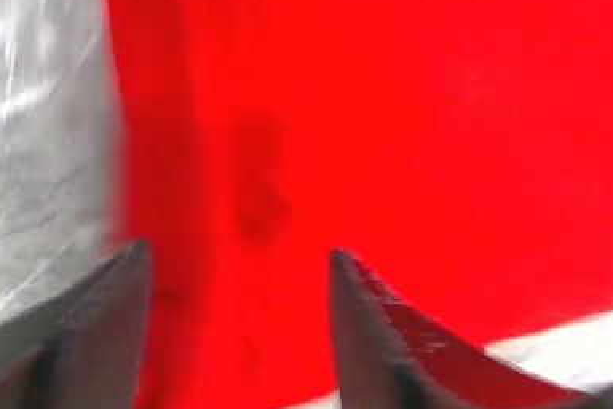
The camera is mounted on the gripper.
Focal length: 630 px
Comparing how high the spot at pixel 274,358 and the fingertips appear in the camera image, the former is lower.
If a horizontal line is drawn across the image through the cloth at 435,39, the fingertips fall below it.
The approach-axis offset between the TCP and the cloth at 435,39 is 0.098 meters.
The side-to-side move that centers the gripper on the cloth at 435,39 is 0.064 meters to the right.
